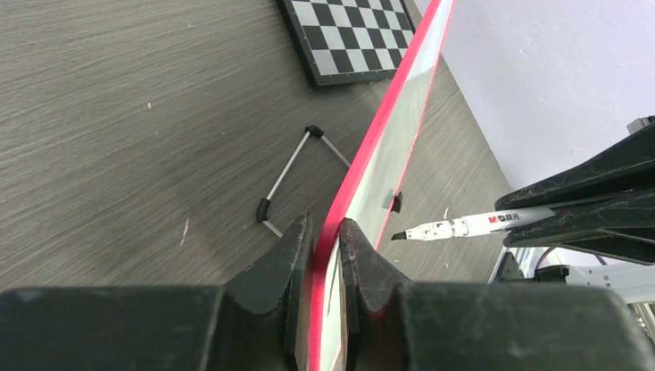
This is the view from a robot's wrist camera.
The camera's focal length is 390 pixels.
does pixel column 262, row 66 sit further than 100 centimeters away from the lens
no
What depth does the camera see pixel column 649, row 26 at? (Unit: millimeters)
628 millimeters
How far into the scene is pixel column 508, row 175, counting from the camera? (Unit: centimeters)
89.1 centimeters
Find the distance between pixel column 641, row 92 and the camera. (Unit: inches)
26.7 inches
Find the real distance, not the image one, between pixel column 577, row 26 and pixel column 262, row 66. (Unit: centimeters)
59.0 centimeters
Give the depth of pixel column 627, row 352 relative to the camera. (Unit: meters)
0.031 meters
